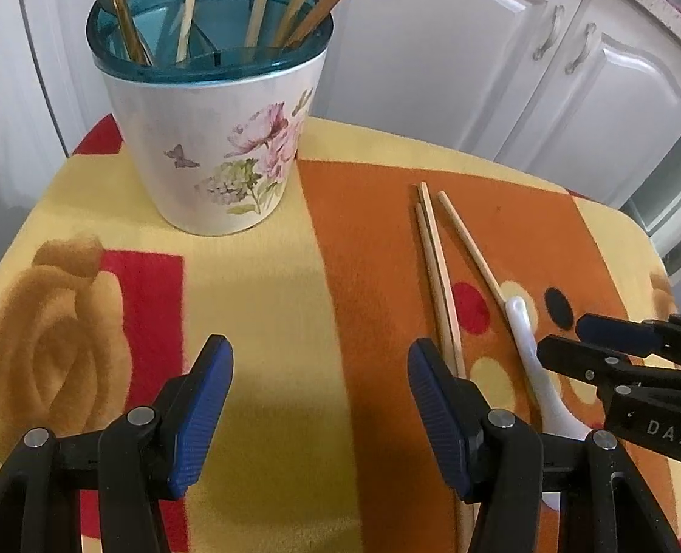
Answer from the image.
Measure point (419, 474) to point (195, 258), straight line. (Unit: cm) A rough figure will do. Digits only. -> 17
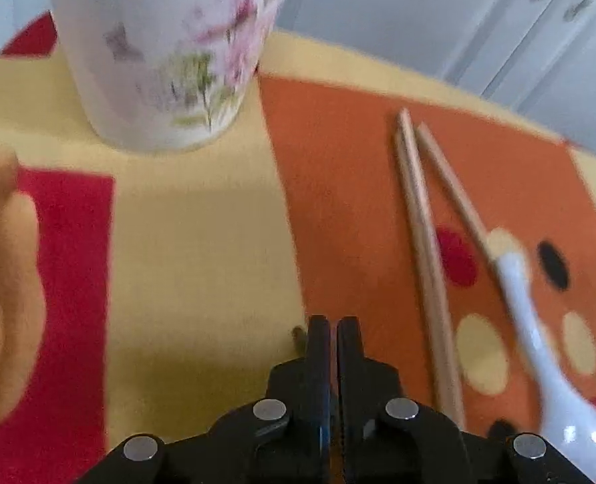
Measure point (456, 21) to point (45, 375), straight line. (Unit: cm) A rough figure will do. Digits only. -> 63
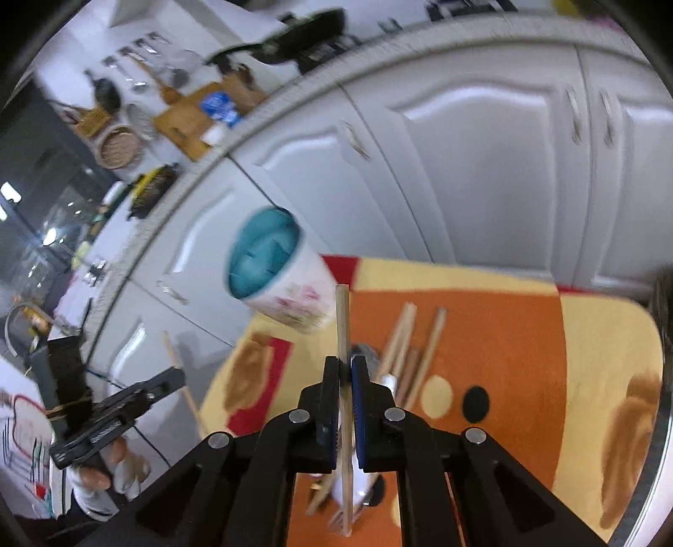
Measure point (288, 459) to point (406, 352), straight line. (Unit: cm) A rough figure will do. Digits only. -> 22
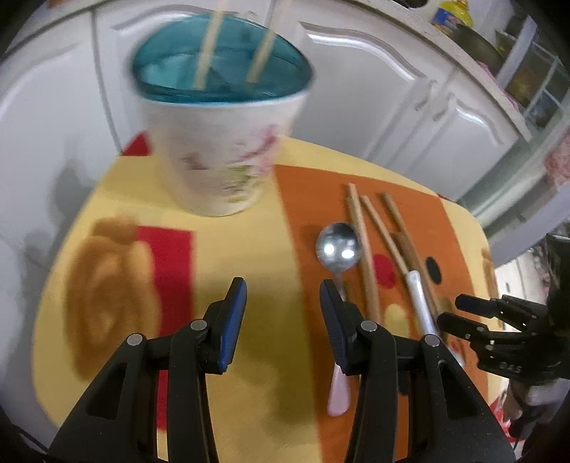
Measure point (217, 170) to point (341, 139), straight line. (Unit: cm) A rough figure will do. Digits only. -> 53
